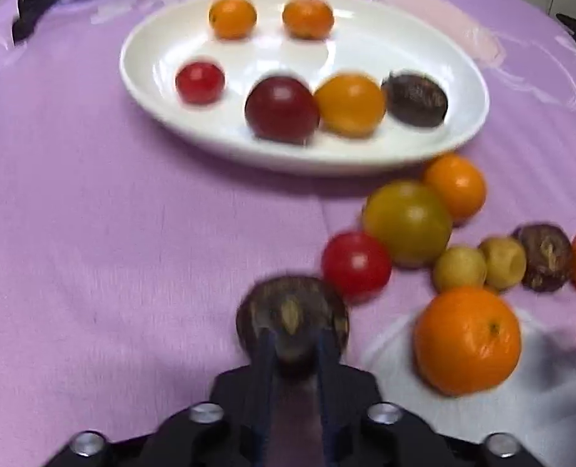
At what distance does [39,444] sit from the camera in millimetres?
112

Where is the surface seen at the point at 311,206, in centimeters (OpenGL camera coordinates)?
(1.2, 1.4, -19.4)

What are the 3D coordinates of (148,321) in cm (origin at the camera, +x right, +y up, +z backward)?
(-5.8, -3.6, -15.0)

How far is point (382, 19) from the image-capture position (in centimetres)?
30.5

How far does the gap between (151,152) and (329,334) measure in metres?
0.151

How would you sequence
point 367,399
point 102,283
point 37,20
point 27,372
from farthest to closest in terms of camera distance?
point 37,20, point 102,283, point 27,372, point 367,399

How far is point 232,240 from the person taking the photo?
0.586 feet

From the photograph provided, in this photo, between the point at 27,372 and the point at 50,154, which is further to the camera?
the point at 50,154

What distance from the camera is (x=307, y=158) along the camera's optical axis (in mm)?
166

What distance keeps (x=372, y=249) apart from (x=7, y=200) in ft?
0.651

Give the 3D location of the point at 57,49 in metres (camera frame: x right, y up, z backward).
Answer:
(-0.212, 0.172, -0.277)

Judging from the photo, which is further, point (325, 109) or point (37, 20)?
point (37, 20)

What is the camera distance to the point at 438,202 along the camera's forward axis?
0.164m

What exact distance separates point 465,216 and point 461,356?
0.085 metres

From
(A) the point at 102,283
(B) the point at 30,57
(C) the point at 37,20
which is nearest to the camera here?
(A) the point at 102,283

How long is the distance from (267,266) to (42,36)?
1.175 feet

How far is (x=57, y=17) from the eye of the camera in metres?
0.333

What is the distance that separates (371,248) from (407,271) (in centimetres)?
3.5

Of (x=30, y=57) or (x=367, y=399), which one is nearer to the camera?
(x=367, y=399)

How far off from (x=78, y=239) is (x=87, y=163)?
0.054 metres

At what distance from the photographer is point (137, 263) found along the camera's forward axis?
6.53 inches

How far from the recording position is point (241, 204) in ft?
0.629

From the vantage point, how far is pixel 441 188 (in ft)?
0.588
